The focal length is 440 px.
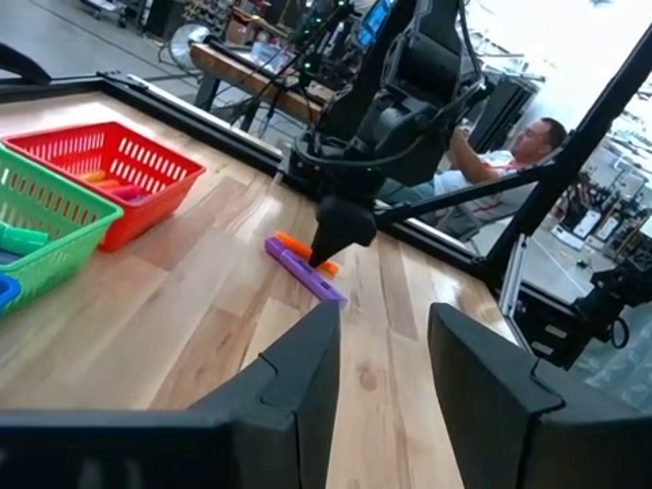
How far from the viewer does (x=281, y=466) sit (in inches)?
1.94

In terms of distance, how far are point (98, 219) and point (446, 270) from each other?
0.557 metres

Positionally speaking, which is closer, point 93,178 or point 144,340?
point 144,340

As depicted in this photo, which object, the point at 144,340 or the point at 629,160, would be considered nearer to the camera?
the point at 144,340

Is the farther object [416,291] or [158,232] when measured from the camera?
[416,291]

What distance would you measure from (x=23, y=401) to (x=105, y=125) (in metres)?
0.308

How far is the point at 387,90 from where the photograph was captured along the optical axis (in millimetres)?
447

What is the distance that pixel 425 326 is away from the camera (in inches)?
20.91

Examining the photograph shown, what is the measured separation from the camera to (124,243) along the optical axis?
0.392 meters

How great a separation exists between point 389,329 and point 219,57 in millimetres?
1486

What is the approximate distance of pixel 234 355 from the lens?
13.53 inches

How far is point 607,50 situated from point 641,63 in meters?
4.186

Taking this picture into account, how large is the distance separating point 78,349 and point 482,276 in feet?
2.184

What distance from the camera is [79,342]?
0.290 m

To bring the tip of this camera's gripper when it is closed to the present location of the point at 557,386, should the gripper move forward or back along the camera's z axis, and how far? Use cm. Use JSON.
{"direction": "back", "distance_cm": 4.5}

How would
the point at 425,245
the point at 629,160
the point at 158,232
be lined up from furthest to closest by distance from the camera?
the point at 629,160 > the point at 425,245 > the point at 158,232

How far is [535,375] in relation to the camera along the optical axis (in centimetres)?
6.7

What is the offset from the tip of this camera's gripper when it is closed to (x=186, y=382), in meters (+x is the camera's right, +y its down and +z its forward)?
(-0.110, 0.073, 0.192)

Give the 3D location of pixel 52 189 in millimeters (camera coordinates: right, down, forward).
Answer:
(-200, -40, 333)

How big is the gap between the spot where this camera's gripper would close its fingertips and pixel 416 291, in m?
0.515

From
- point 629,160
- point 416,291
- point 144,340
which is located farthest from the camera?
point 629,160

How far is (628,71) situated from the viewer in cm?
63.9

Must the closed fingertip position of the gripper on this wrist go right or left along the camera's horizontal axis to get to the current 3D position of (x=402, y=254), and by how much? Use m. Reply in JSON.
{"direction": "right", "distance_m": 0.110}

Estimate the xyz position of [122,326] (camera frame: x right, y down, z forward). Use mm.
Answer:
(-143, 58, 319)

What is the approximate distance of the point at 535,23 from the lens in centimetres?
403.1

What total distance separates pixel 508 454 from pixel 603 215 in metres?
4.738

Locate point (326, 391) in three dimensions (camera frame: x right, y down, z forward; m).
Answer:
(0.000, 0.027, 0.080)
